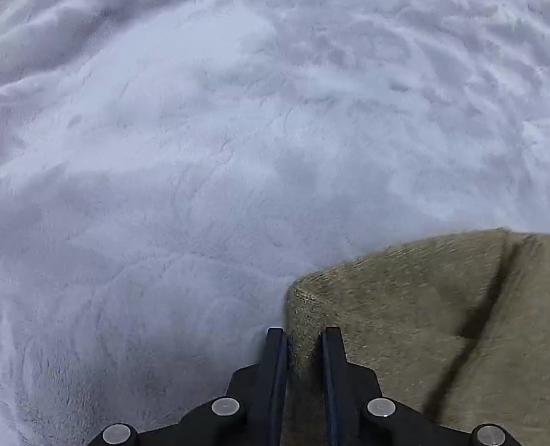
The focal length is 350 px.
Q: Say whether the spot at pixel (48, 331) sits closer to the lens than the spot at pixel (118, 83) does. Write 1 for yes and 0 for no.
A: 1
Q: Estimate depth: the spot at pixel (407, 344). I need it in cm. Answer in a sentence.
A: The spot at pixel (407, 344) has a depth from the camera of 11.4 cm.
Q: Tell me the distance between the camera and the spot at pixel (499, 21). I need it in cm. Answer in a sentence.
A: The spot at pixel (499, 21) is at a depth of 19.6 cm.
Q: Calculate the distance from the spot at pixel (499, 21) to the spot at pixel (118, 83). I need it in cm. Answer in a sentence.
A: A string stretched from the spot at pixel (499, 21) to the spot at pixel (118, 83) would measure 26.2 cm.
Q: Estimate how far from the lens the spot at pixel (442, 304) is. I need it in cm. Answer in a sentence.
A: The camera is separated from the spot at pixel (442, 304) by 12.1 cm.
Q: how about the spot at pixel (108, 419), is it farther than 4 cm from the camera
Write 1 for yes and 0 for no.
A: 1
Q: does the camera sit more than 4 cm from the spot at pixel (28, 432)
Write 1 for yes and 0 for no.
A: 1
